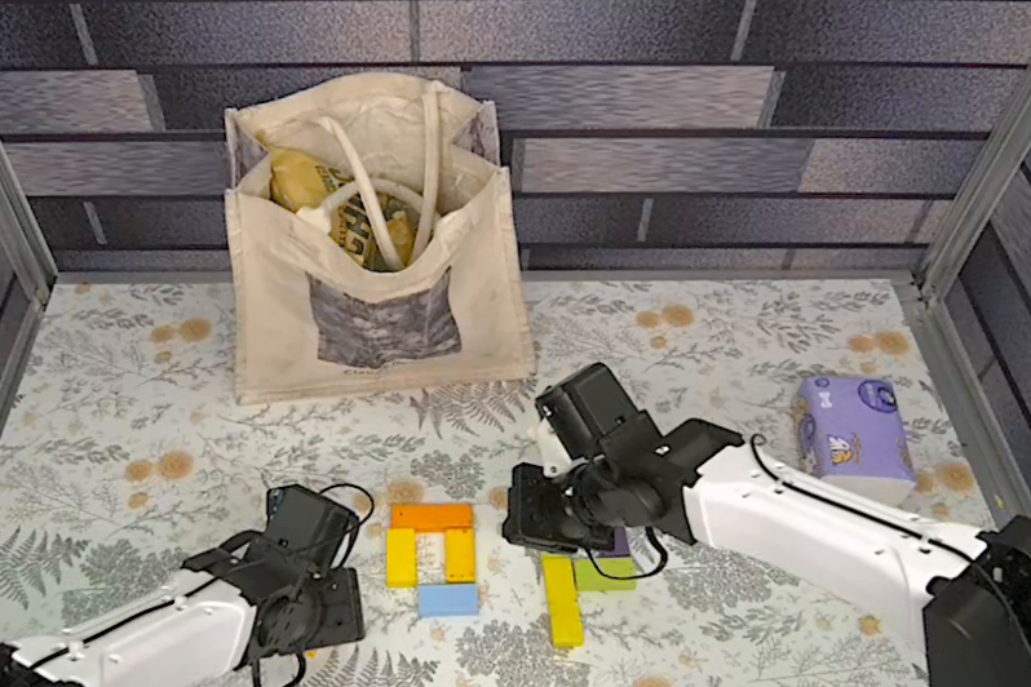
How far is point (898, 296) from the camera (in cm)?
122.4
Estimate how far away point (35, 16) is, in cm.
98.7
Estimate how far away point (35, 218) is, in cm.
120.1
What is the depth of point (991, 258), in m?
1.159
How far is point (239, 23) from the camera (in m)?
1.001
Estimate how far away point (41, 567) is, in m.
0.975
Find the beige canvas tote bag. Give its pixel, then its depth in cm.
(375, 229), 97.4 cm
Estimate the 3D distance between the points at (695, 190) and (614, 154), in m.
0.125
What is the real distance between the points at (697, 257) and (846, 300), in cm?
19.8
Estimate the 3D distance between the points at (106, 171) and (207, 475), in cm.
40.5
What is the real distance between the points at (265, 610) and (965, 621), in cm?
43.1
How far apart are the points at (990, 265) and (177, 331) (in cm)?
101.9
